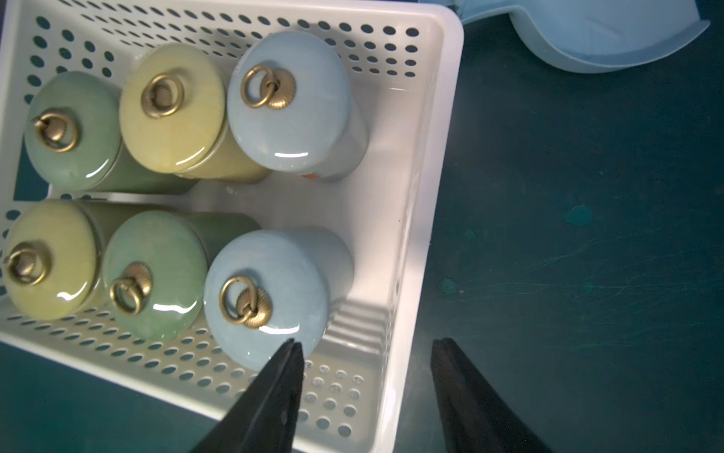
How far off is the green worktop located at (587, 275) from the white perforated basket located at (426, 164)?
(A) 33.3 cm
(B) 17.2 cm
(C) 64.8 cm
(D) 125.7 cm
(B)
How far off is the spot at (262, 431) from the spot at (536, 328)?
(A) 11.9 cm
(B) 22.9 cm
(B)
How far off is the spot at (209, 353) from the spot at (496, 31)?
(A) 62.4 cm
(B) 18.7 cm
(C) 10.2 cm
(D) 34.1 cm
(D)
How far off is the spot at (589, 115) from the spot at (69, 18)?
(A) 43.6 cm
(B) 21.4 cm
(A)
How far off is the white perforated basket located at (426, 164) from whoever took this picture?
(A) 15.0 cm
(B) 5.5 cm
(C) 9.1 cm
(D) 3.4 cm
(A)
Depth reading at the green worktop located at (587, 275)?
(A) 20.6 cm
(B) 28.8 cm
(A)
